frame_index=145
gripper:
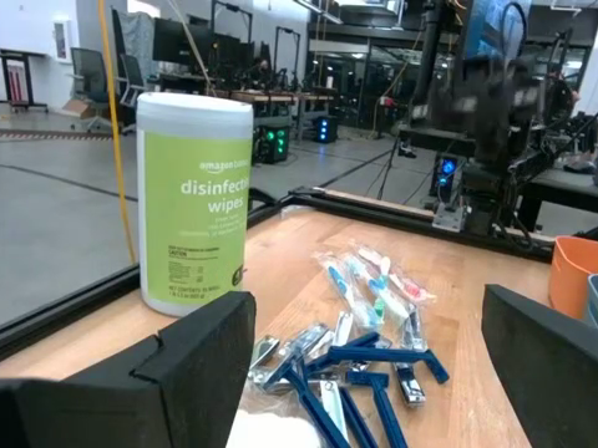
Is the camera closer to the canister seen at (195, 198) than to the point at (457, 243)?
yep
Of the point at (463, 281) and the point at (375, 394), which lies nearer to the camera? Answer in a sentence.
Between the point at (463, 281) and the point at (375, 394), the lens is nearest to the point at (375, 394).
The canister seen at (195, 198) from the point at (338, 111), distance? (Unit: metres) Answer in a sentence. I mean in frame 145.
The distance from the canister seen at (195, 198) to the point at (338, 111) is 5.699 m.
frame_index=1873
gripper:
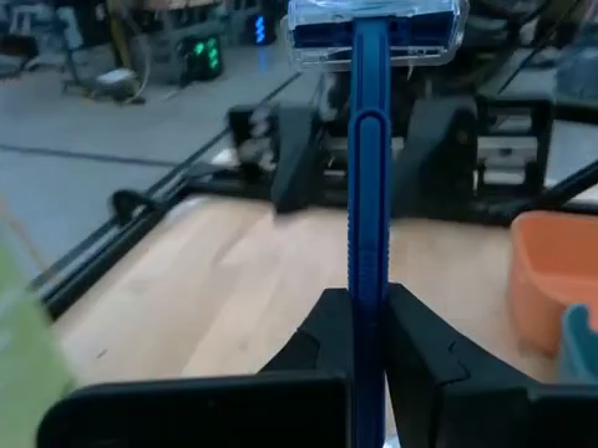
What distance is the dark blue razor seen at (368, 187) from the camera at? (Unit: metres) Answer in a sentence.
The dark blue razor seen at (368, 187) appears at a camera distance of 0.090 m.
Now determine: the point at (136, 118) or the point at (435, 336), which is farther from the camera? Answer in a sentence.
Between the point at (136, 118) and the point at (435, 336), the greater distance from the camera belongs to the point at (136, 118).
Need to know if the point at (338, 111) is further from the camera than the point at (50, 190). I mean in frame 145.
yep
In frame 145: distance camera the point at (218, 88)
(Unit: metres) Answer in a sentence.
Relative to the camera, the point at (218, 88) sits at a depth of 4.690 m.
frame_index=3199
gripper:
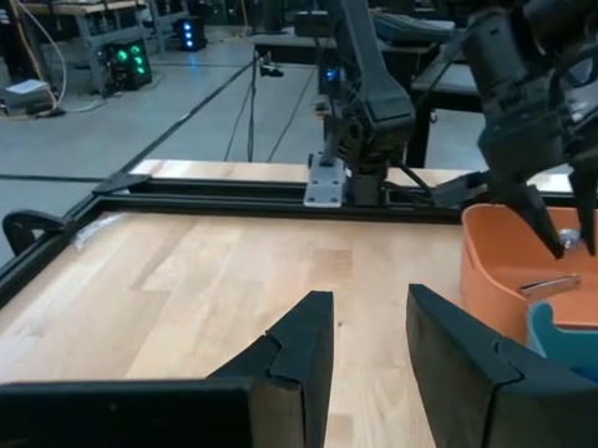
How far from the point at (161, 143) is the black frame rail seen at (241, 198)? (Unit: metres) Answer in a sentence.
A string stretched from the black frame rail seen at (241, 198) to the point at (161, 143) would measure 2.855 m.
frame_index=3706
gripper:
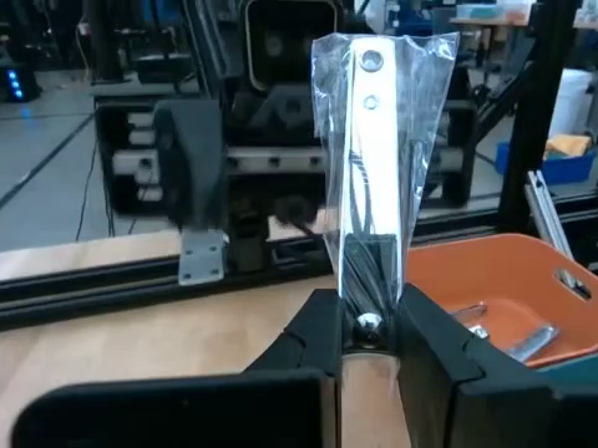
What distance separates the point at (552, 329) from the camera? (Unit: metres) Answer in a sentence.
From the viewpoint of this photo, the point at (552, 329) is 0.376 m away.
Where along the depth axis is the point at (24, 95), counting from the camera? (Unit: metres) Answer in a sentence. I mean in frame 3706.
The range from the camera to the point at (24, 95) is 5.129 m.
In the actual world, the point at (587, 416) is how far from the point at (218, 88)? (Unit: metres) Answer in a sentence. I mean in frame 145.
As the crow flies, the point at (587, 416) to the point at (218, 88) is 4.983 m.
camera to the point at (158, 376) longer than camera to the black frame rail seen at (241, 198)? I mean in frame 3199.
nope
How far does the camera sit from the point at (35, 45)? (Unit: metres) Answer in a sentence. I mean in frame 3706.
The distance from the camera to the point at (35, 45) comes out to 5.056 m.
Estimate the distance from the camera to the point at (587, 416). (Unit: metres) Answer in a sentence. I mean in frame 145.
From the lens, the point at (587, 416) is about 0.064 m away.
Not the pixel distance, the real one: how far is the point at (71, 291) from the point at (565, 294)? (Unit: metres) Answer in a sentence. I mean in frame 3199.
Measured in 3D, the distance from the point at (71, 291) to the point at (565, 294) is 0.518 m.
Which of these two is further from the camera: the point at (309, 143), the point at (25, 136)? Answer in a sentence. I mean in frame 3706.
From the camera's viewpoint, the farther of the point at (309, 143) and the point at (25, 136) is the point at (25, 136).
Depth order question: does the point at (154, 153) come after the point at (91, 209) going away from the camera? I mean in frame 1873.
yep
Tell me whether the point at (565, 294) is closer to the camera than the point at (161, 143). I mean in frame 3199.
yep
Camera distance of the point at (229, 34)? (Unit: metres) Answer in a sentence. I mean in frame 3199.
The distance between the lens and the point at (229, 34) is 6.031 m.
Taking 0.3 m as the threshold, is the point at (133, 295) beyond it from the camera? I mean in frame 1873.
yep
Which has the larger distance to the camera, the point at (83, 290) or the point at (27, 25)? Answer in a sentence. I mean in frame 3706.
Of the point at (83, 290) and the point at (27, 25), the more distant from the viewpoint is the point at (27, 25).
